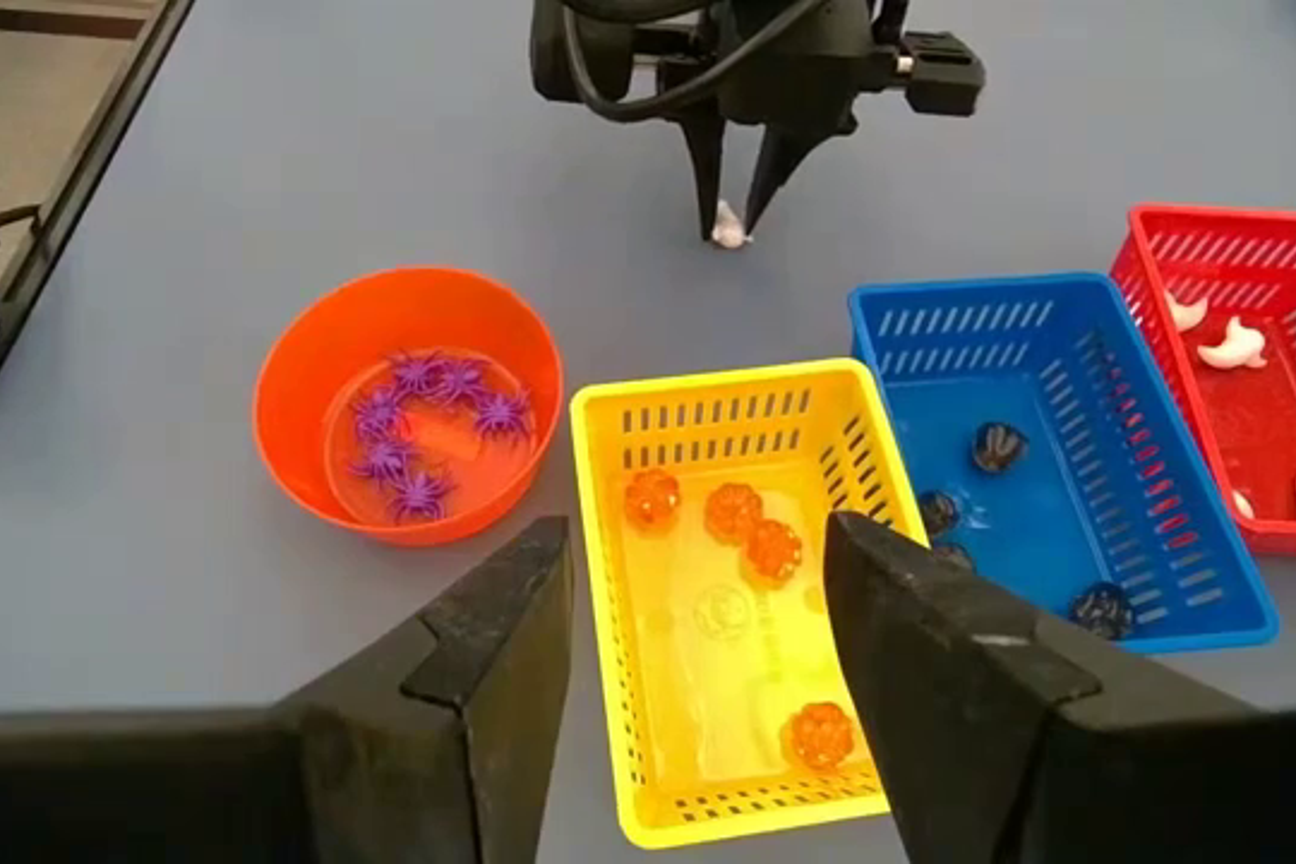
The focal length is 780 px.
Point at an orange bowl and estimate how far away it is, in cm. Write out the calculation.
Pixel: (303, 361)
Endpoints: (352, 529), (462, 273)
Size in pixels = sqrt((462 - 352)^2 + (529 - 273)^2) = 279 px
Actual size: about 11.5 cm
Distance = focal length * actual size / size in pixels = 780 * 11.5 / 279 = 32.2 cm
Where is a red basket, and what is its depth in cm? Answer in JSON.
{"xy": [1275, 361], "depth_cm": 36.4}
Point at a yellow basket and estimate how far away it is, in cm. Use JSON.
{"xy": [675, 421], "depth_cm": 30.5}
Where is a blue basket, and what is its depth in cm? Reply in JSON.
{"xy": [987, 325], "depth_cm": 33.3}
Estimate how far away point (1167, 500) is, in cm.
28.8
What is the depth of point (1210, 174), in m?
0.426
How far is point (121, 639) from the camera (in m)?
0.296
